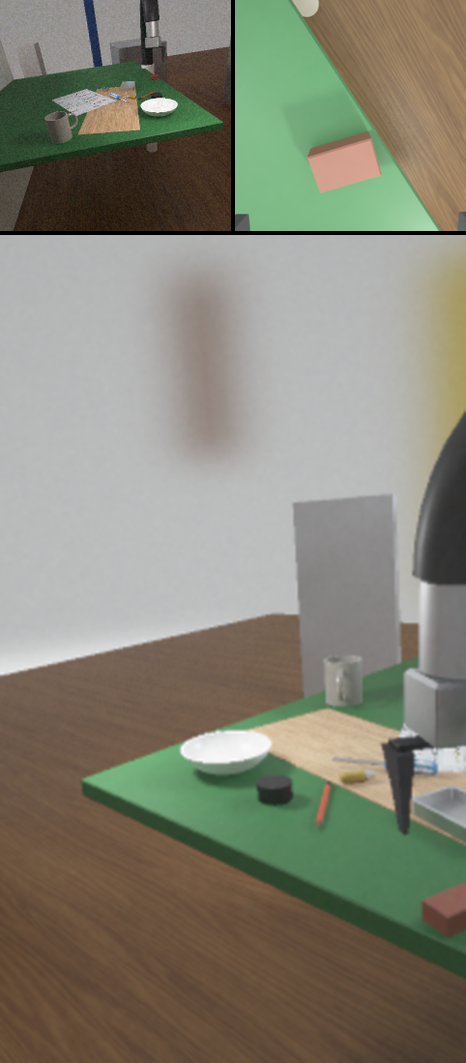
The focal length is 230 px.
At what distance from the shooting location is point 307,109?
189 mm

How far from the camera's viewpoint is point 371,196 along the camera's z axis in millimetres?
208

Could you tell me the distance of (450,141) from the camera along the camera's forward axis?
972 mm

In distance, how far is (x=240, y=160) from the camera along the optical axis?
196 mm

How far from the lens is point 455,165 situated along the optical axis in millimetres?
996

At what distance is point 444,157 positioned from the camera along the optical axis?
0.99 m

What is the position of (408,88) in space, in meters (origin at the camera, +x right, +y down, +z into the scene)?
(0.233, -0.108, 0.917)

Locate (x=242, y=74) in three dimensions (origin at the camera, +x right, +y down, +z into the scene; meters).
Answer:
(-0.085, -0.032, 0.181)

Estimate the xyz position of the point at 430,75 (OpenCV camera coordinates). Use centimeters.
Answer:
(31.5, -15.7, 91.0)

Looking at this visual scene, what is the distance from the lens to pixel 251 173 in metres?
0.20

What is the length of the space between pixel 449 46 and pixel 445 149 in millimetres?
418

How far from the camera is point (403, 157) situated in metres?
0.98

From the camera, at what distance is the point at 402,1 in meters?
0.85

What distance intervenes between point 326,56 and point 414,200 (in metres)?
0.15
